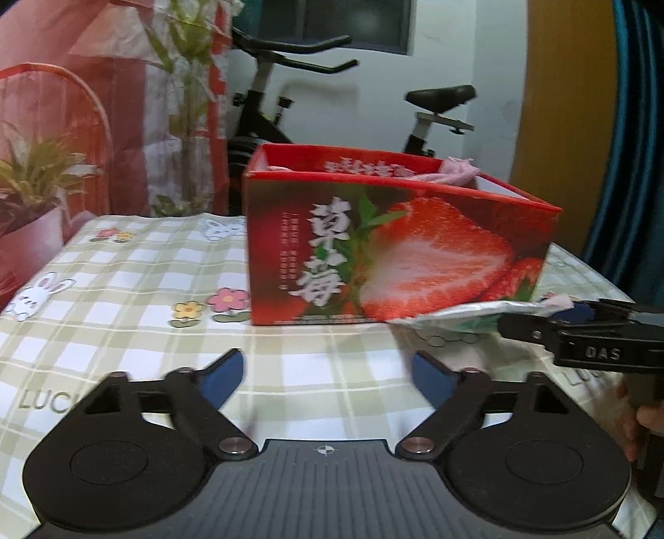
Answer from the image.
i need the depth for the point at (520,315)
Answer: 0.189 meters
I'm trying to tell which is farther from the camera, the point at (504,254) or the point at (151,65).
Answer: the point at (151,65)
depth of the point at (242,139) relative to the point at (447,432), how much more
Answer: 0.936 meters
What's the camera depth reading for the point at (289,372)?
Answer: 0.220 meters
